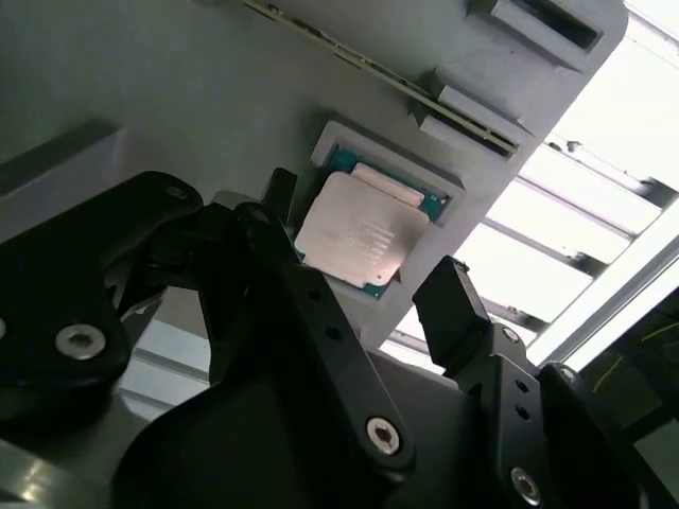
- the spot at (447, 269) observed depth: 141 mm
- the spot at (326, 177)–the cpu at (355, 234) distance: 25 mm
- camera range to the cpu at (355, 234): 164 mm
